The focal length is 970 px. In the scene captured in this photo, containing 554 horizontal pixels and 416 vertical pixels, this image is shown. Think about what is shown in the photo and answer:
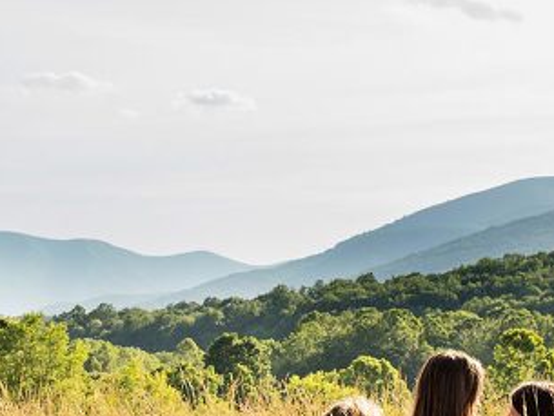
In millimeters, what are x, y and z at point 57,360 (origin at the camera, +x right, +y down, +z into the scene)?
(-9571, 6660, 41313)

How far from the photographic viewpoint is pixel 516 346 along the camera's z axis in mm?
43360

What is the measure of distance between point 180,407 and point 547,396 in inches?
195

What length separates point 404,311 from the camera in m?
77.5

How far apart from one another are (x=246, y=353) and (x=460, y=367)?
51893mm

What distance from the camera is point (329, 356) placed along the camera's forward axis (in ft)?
252

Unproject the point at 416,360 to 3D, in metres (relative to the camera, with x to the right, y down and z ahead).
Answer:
(9.96, 11.05, 71.51)

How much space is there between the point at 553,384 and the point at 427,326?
74603mm

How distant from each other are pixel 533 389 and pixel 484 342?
228 ft

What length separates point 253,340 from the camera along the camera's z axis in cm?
5751

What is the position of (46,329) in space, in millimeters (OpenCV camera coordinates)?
(-10266, 5434, 42168)

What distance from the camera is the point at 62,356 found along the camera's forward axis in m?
41.6

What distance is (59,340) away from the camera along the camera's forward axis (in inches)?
1641

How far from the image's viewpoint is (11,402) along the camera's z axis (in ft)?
29.1

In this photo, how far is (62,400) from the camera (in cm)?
919

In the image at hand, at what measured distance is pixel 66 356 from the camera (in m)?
41.8
